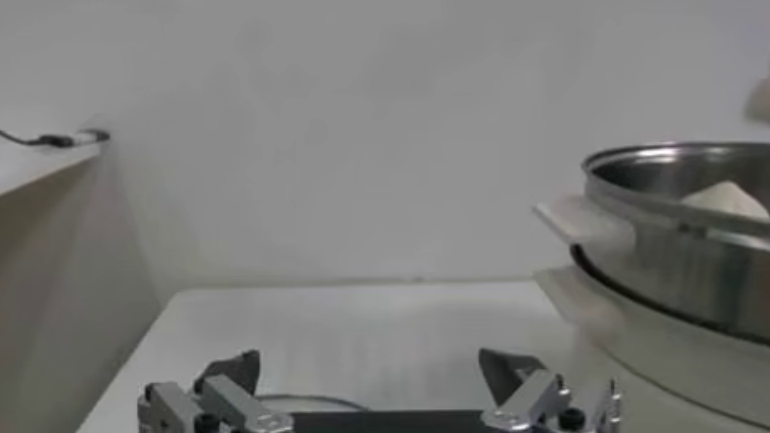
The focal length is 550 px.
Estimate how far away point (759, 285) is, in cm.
30.3
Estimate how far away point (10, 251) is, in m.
0.77
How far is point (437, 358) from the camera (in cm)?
58.8
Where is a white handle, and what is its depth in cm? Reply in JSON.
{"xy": [574, 216], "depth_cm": 39.6}
